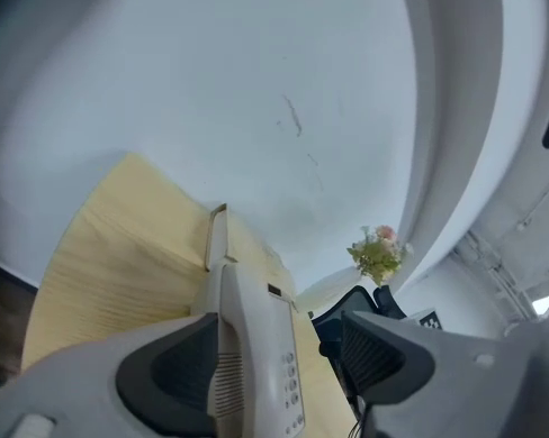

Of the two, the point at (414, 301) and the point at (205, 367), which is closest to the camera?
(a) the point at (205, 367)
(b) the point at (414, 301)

a

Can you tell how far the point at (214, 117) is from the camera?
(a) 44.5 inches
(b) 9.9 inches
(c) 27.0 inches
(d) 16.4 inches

b

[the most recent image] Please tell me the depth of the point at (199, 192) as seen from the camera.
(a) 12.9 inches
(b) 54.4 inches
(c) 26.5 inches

a

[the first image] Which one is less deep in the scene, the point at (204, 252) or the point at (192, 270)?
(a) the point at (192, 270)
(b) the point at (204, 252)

a

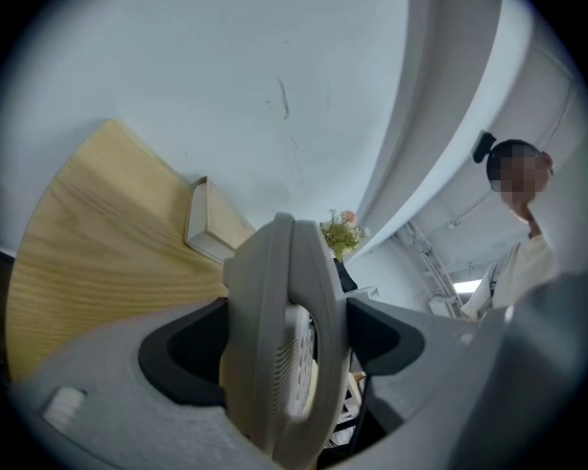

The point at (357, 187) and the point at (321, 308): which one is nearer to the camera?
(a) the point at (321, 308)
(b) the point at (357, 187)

a

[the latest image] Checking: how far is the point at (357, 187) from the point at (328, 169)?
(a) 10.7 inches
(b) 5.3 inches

a

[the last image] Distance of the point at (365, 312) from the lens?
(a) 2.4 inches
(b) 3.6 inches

a

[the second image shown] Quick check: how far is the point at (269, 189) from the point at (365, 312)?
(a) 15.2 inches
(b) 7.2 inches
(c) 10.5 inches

a

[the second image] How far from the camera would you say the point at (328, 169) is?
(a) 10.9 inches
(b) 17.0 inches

b

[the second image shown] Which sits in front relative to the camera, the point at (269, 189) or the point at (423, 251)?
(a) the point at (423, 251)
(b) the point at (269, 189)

b

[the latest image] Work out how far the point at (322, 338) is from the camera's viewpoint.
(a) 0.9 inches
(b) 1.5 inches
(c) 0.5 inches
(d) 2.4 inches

d

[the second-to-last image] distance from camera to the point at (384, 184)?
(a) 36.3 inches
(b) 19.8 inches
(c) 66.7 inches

b

